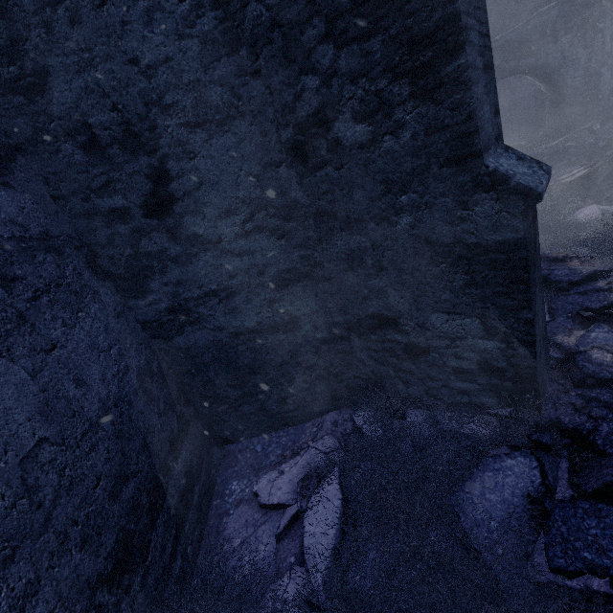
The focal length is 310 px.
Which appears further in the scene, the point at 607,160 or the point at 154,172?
the point at 607,160

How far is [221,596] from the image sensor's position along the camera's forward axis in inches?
86.5

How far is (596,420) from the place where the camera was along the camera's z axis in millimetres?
2176

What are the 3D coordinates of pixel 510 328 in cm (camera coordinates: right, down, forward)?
(147, 15, 220)

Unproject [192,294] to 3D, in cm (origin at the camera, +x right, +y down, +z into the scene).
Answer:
(-114, -12, 307)

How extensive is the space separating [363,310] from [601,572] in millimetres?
2107

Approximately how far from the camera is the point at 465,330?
2.41 meters

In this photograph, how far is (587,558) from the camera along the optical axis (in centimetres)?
162

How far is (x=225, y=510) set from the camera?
314cm

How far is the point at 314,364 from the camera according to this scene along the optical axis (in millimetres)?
3453

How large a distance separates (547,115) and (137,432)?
52.7 feet

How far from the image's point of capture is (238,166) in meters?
2.59

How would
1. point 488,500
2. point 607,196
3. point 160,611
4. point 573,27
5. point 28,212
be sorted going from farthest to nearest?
1. point 573,27
2. point 607,196
3. point 28,212
4. point 160,611
5. point 488,500

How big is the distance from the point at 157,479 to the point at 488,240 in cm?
322

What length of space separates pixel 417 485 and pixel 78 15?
4.29m

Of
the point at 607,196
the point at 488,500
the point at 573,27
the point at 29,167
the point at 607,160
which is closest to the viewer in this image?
the point at 488,500

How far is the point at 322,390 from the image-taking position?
3.61 meters

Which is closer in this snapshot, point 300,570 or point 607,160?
point 300,570

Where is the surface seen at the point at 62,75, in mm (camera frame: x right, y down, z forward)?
(-1835, -1741, 2307)

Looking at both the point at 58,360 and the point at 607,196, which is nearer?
the point at 58,360

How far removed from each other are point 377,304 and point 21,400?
261 centimetres

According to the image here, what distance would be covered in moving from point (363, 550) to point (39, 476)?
214 cm

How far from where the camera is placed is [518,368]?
2324 millimetres
